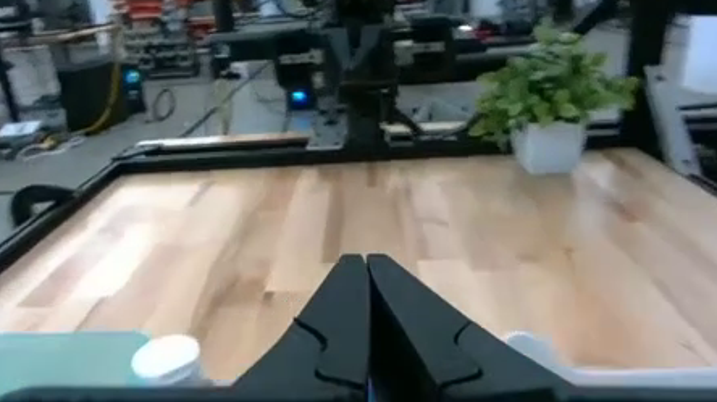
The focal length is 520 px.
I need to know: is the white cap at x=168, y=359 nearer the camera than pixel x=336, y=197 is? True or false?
true
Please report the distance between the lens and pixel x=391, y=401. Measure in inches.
3.3 in
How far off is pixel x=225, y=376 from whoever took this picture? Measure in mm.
349 mm
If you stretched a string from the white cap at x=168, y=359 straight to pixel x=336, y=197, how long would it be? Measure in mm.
421 mm
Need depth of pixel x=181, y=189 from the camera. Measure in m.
0.679 m
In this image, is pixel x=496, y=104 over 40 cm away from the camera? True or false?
true
